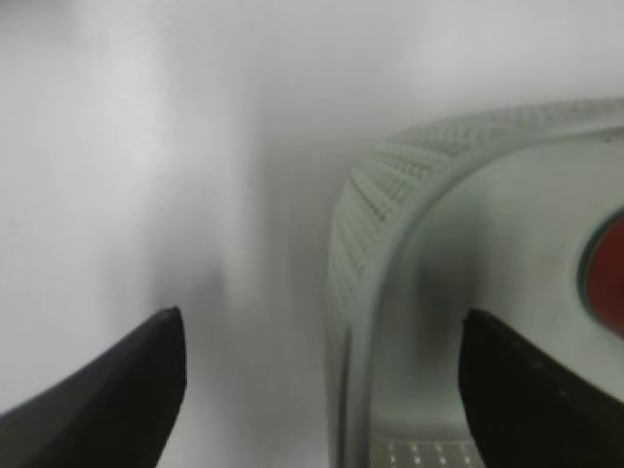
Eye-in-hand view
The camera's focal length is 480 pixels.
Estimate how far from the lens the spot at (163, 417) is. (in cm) The spot at (163, 417) sits about 10.5 cm away.
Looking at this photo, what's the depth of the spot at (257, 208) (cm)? That's 16.7 cm.
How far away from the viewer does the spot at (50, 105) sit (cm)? About 15.2 cm from the camera.
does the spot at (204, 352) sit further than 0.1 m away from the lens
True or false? true
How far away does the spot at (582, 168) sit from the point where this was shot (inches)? Approximately 6.4 in.
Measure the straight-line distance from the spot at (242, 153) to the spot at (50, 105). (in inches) It comes to 2.4 in.
